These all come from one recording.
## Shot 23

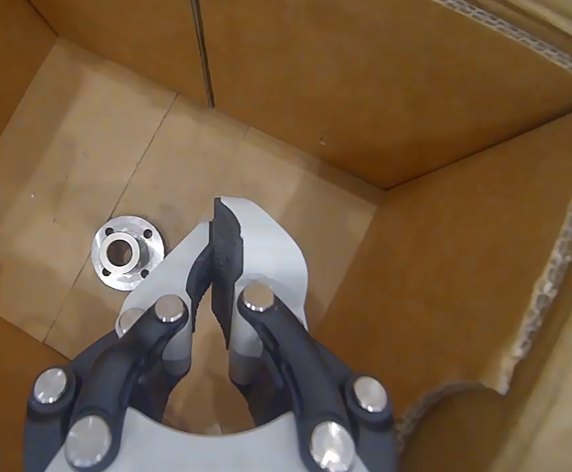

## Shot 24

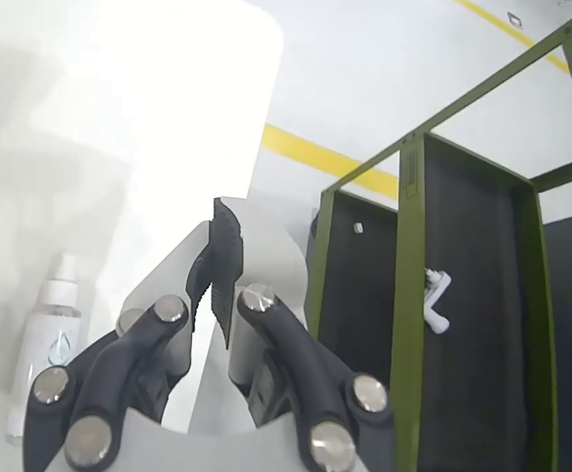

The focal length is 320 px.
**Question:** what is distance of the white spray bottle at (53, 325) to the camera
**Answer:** 21.4 cm

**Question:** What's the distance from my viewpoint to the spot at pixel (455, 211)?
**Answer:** 77.3 cm

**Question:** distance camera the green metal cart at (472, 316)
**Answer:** 71.9 cm

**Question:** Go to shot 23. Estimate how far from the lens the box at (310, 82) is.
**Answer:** 15.8 cm

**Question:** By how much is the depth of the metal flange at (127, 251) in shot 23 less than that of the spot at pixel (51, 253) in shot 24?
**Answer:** 3.3 cm

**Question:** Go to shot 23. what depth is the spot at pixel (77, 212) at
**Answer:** 21.8 cm

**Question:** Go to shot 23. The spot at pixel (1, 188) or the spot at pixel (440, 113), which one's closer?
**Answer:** the spot at pixel (440, 113)

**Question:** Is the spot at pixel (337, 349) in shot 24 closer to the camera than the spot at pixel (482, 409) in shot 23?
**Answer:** no

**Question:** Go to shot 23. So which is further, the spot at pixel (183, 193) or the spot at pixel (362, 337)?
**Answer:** the spot at pixel (183, 193)

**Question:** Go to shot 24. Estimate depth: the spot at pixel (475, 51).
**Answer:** 185.2 cm

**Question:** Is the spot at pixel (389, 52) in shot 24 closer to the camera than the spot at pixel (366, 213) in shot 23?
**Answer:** no

